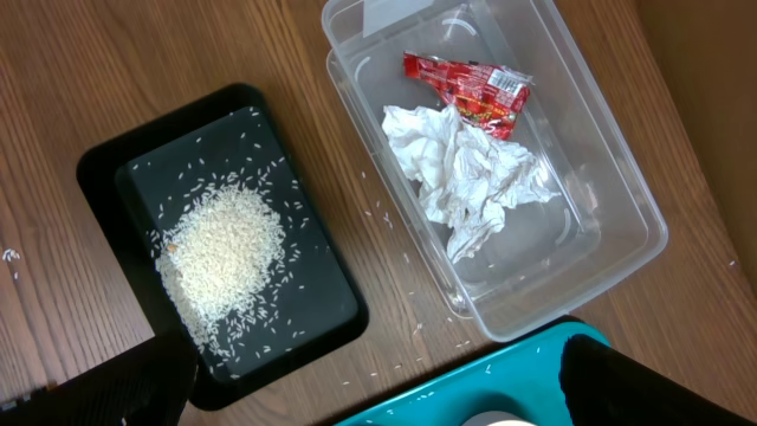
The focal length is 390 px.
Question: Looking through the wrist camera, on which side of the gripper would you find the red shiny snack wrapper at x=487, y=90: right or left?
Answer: right

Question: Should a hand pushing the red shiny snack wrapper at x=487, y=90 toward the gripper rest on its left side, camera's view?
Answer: no

